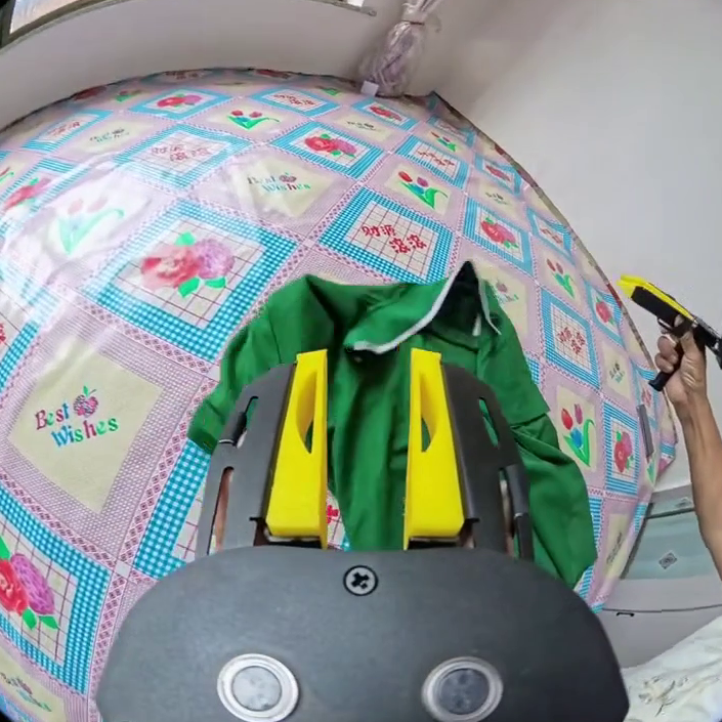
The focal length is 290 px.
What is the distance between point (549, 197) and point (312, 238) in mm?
1159

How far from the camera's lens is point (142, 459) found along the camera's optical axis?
29.0 centimetres

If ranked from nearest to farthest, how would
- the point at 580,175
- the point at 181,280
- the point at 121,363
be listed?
the point at 121,363 < the point at 181,280 < the point at 580,175

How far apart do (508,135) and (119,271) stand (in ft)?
5.20

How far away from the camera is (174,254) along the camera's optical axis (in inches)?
16.70

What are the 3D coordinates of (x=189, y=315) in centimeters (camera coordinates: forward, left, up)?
(39.1, 25.9, 6.8)

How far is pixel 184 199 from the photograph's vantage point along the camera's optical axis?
0.48 meters

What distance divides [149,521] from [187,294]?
33.0cm

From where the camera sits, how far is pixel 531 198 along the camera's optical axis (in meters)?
1.07

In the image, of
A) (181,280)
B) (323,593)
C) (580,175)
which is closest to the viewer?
(323,593)

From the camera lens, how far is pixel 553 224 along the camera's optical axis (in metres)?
1.04

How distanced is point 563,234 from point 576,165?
0.32 metres

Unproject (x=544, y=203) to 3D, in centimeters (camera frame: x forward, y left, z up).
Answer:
(104.1, -83.4, 72.4)

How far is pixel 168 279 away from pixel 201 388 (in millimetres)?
203

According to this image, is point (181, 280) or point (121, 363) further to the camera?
point (181, 280)

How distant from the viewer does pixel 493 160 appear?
3.748ft

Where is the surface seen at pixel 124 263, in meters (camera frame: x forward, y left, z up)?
(0.383, 0.409, 0.166)

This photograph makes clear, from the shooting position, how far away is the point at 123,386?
315mm

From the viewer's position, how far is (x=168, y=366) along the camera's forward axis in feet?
1.15

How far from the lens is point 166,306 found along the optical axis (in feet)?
1.26

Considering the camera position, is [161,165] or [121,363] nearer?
[121,363]

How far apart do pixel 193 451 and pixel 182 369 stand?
0.374 feet
